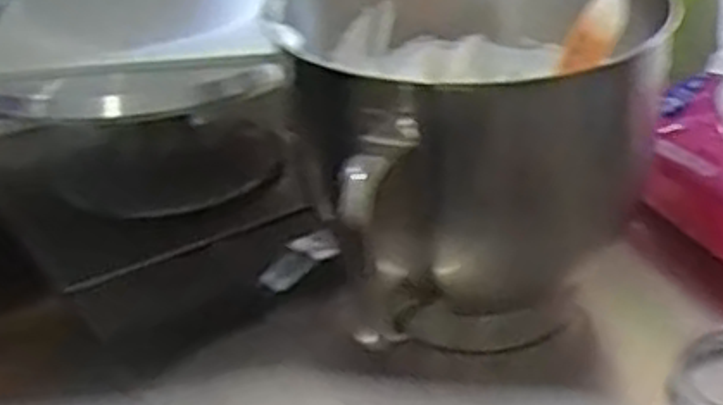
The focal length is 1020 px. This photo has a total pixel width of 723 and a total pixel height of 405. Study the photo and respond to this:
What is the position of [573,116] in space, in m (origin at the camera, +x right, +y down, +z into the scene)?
(0.117, -0.048, 0.557)

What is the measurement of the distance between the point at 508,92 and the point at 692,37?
38.7cm

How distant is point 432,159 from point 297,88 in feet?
0.306

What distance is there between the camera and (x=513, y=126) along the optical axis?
56.3cm

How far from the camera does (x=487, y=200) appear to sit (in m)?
0.607

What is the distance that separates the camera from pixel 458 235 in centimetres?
62.0

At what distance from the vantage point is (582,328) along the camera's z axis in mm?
694

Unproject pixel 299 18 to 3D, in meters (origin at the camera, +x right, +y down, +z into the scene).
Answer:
(-0.036, -0.113, 0.648)

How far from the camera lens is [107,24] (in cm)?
83.1

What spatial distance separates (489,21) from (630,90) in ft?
0.647

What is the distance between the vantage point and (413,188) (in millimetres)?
580

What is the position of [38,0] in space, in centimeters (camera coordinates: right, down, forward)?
(-22.0, -14.1, 77.1)

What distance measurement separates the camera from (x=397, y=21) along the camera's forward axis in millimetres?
736

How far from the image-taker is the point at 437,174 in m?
0.582

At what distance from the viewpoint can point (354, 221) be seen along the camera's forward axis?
0.505m
